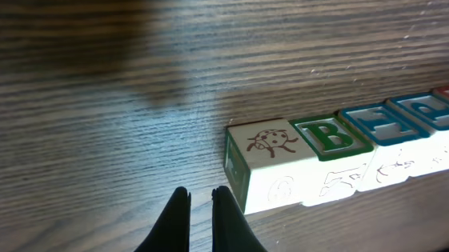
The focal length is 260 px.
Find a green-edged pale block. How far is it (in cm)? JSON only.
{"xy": [342, 147], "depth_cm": 11.4}
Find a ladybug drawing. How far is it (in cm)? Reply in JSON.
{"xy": [270, 139], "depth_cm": 11.6}
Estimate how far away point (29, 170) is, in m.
0.112
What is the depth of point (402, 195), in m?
0.207
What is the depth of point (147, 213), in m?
0.146
